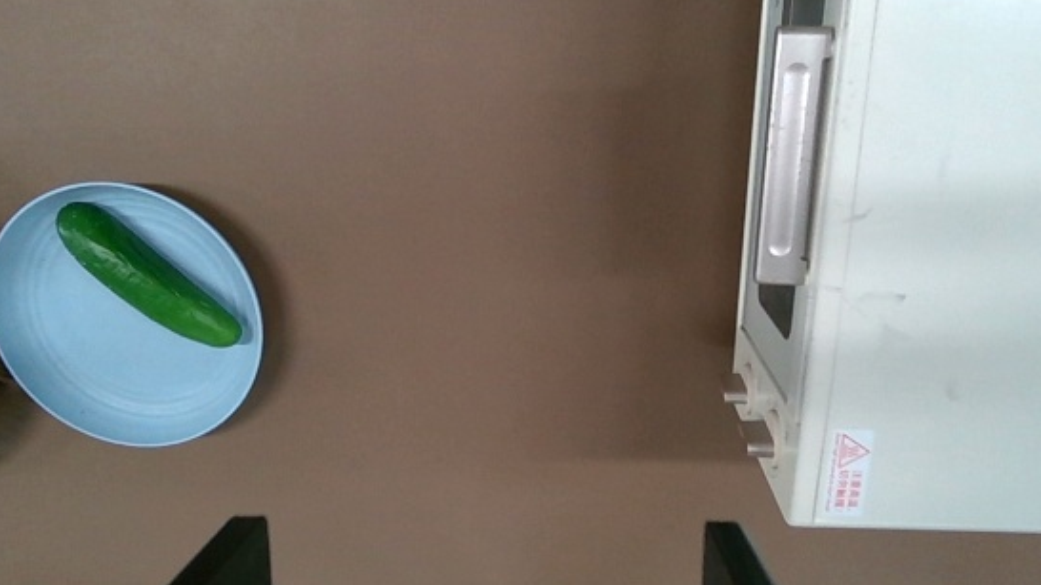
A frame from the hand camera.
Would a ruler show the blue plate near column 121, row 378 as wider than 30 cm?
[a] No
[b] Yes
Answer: a
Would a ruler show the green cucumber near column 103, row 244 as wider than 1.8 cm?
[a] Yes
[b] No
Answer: a
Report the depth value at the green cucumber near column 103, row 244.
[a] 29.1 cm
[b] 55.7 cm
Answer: b
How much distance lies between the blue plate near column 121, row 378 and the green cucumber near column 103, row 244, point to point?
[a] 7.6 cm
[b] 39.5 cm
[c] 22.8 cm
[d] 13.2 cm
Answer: d
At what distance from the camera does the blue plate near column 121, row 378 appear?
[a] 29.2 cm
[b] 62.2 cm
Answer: b
